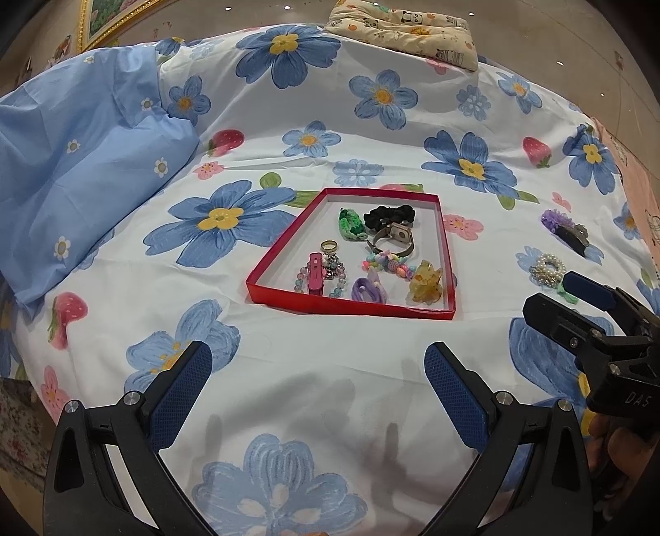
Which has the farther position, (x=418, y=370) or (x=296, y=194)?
(x=296, y=194)

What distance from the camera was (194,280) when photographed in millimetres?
292

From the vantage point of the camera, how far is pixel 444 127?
0.540m

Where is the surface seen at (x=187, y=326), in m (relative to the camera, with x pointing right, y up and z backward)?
(-0.119, -0.050, -0.207)

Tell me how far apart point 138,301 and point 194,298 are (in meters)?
0.084

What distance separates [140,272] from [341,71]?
0.618m

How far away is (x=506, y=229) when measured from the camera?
346 millimetres

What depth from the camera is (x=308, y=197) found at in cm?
46.5

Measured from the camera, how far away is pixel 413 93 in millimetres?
511

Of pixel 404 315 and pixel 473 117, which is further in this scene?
pixel 473 117

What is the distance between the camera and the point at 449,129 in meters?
0.540

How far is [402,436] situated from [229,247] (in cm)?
31.0

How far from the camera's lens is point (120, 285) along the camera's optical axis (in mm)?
283

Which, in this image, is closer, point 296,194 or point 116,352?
point 116,352

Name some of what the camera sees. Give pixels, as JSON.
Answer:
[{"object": "red tray", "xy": [350, 309]}]

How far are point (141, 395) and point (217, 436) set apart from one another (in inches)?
3.71

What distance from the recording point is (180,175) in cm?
56.0

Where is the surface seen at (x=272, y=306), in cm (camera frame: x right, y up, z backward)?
(-4.7, -3.6, -26.2)
